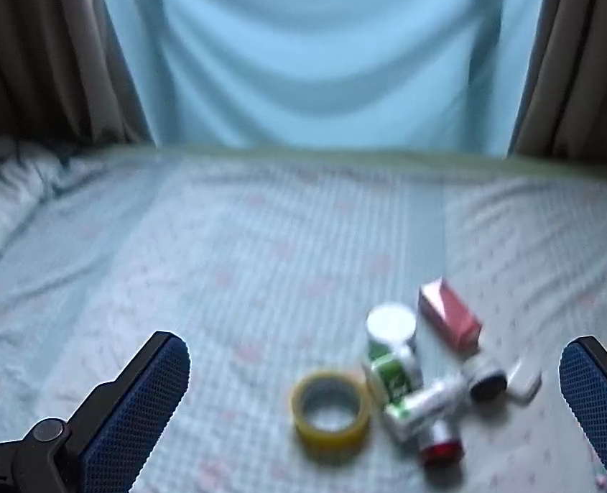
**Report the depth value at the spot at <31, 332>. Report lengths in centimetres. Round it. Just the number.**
73

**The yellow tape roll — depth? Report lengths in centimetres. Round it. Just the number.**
57

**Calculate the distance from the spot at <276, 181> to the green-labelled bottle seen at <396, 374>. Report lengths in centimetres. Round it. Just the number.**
61

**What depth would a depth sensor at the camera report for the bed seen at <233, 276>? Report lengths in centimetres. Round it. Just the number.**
80

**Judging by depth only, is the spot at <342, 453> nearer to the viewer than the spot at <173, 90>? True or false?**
true

